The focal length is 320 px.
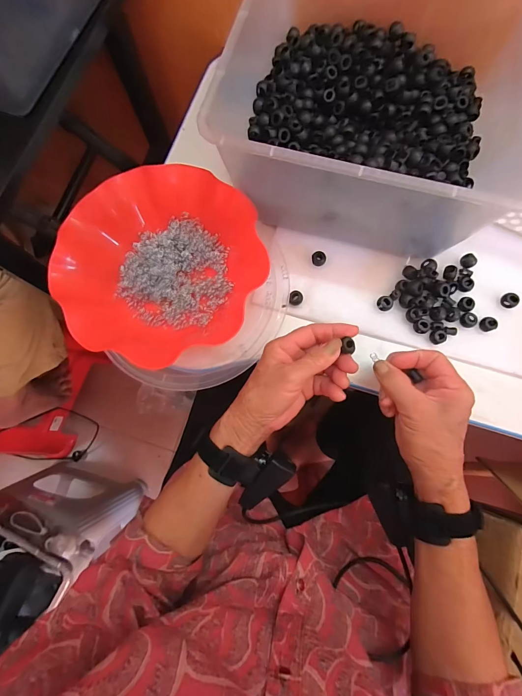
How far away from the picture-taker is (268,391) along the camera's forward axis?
0.303m

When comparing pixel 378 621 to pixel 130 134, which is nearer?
pixel 378 621

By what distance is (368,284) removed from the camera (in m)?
0.387

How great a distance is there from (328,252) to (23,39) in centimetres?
37.5

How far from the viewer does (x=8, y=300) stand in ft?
1.843

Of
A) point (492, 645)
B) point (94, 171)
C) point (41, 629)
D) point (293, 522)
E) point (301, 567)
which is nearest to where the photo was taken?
point (41, 629)

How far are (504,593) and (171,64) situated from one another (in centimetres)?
85.6

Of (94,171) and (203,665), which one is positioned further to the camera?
(94,171)

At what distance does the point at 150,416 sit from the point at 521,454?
0.909 m

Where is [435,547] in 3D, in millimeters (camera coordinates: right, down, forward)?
(162, 185, 297)

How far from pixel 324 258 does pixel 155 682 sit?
405 millimetres

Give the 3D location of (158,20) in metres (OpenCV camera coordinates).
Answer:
(-0.147, -0.469, 0.458)

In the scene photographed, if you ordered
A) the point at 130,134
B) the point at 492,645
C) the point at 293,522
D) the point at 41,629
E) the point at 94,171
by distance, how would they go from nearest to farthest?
1. the point at 41,629
2. the point at 492,645
3. the point at 293,522
4. the point at 94,171
5. the point at 130,134

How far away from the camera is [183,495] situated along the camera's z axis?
0.324m

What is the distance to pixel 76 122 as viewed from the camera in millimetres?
498

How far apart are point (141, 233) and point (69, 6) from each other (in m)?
0.243

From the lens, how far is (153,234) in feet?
1.309

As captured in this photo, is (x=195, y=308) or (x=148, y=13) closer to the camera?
(x=195, y=308)

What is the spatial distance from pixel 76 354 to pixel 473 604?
0.985 metres

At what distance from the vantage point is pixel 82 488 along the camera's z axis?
1.035 m

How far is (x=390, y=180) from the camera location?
0.861 ft

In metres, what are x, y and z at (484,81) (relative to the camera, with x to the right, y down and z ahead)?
(0.277, -0.331, 0.397)

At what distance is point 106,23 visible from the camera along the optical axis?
1.347 ft
